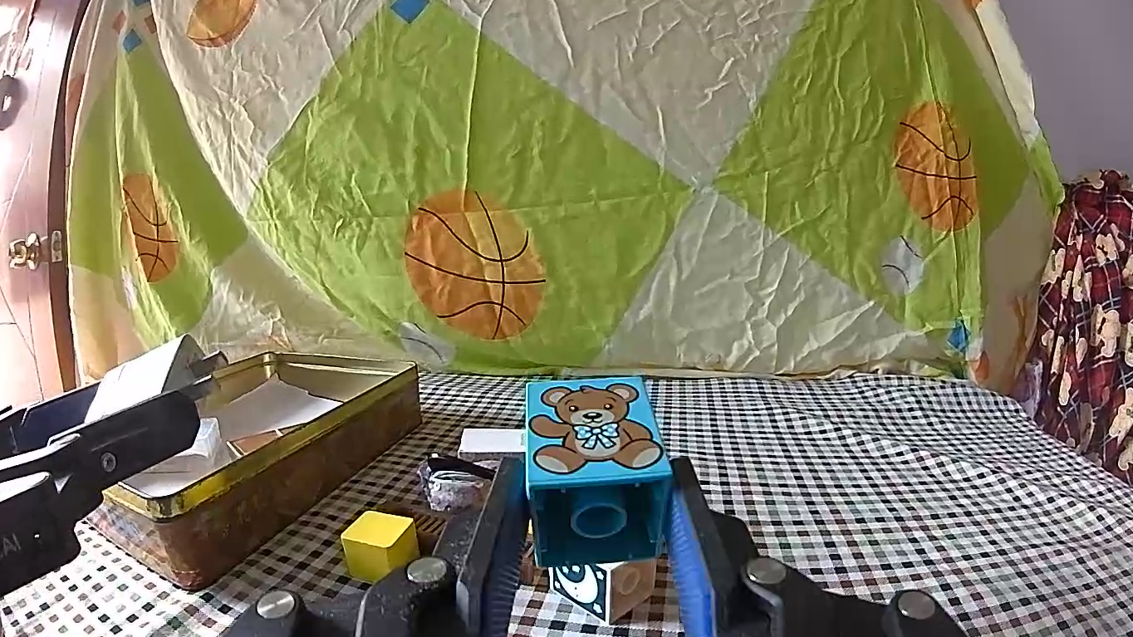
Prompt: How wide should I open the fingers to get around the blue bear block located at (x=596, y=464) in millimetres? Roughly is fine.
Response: 31

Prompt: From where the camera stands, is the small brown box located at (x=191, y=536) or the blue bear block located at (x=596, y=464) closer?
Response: blue bear block

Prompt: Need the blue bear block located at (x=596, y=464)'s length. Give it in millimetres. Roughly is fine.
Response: 46

